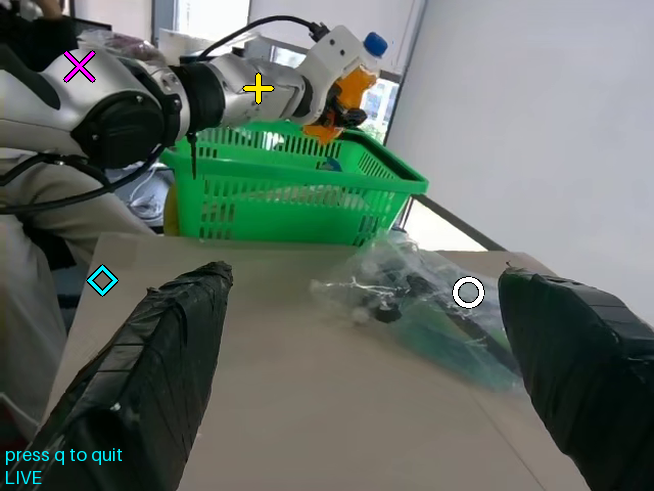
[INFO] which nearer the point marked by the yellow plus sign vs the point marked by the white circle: point marked by the yellow plus sign
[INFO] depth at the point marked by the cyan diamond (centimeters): 45.8
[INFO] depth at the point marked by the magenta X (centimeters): 26.9
